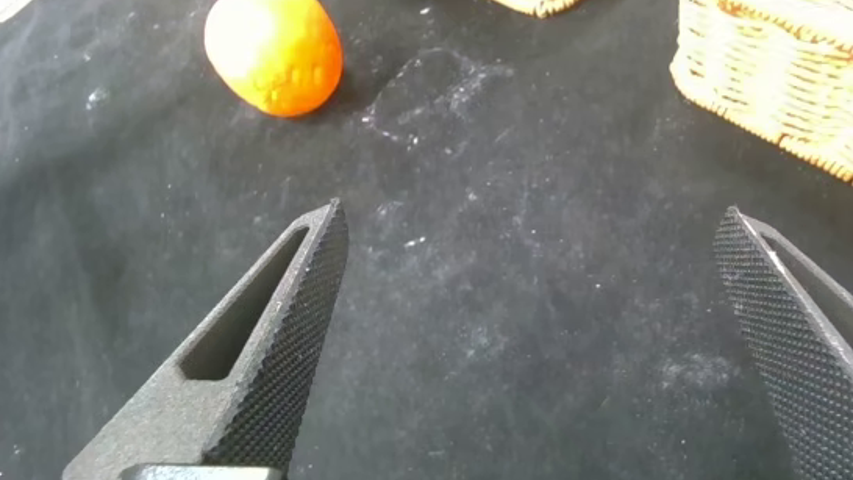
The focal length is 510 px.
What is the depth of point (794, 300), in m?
0.096
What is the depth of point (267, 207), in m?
0.299
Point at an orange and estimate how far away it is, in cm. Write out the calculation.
Location: (272, 41)
Endpoints: (233, 88), (318, 3)
Size in the image = √((318 - 233)² + (88 - 3)²) = 120 px
Physical size ≈ 7.0 cm
Distance from the camera = focal length · physical size / size in the image = 510 · 7.0 / 120 = 29.8 cm
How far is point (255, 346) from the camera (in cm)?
9.2
